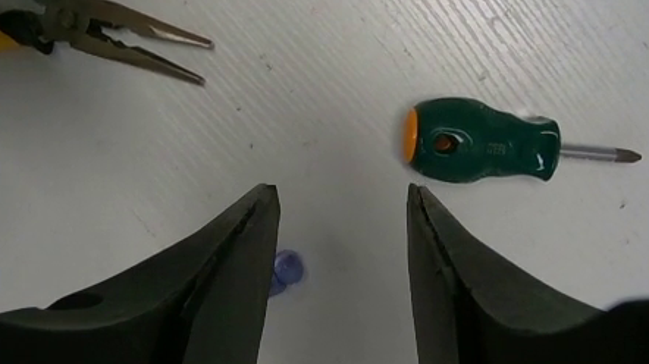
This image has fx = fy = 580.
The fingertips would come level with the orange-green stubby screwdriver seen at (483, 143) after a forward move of 5.4 centimetres.
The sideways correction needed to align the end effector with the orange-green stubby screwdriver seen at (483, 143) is 5.0 centimetres to the right.
